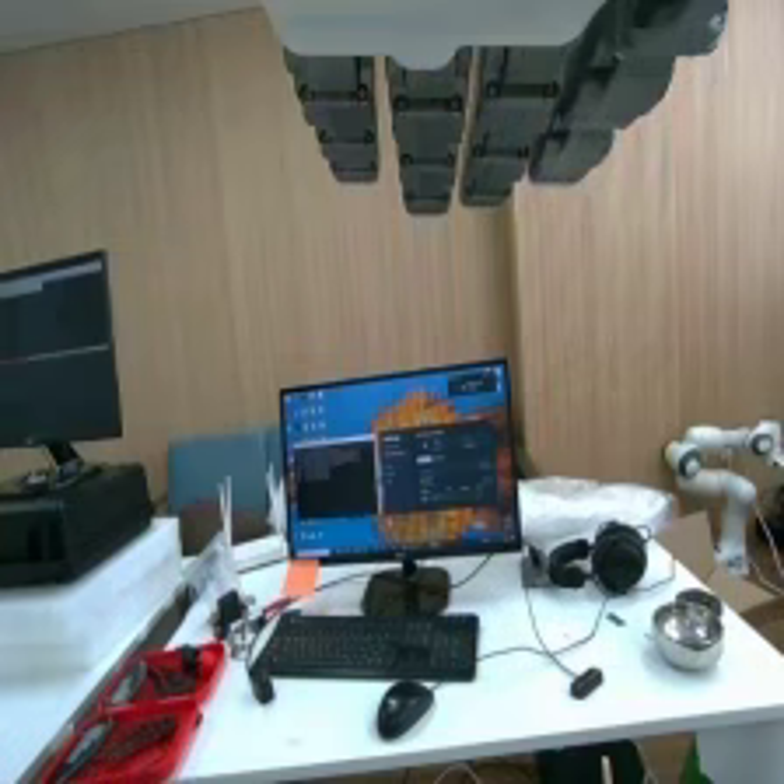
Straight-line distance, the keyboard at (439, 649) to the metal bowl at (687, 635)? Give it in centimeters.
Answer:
roughly 43.6 cm
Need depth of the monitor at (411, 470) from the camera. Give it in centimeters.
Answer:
Somewhere near 111.0 cm.
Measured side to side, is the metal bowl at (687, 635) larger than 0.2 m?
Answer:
no
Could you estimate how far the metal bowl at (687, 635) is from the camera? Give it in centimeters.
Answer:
About 81.5 cm.
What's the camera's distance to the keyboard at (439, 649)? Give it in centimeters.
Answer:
Approximately 92.7 cm.
